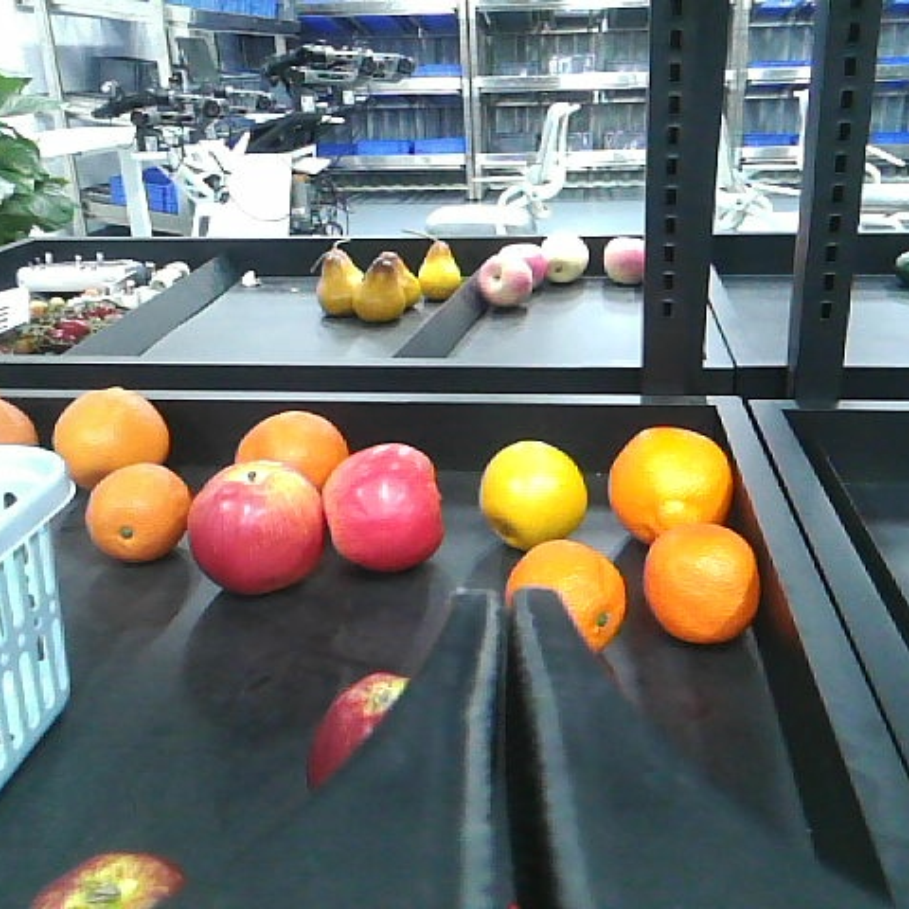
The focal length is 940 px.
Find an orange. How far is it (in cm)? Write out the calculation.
Pixel: (567, 567)
Edges: (520, 559), (623, 616)
Size in pixels = √((623 - 520)² + (616 - 559)²) = 118 px
True size ≈ 7.2 cm
Distance = focal length · true size / size in pixels = 940 · 7.2 / 118 = 57.4 cm
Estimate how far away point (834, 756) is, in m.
0.43
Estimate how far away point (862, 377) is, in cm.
89.2
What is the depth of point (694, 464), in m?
0.69
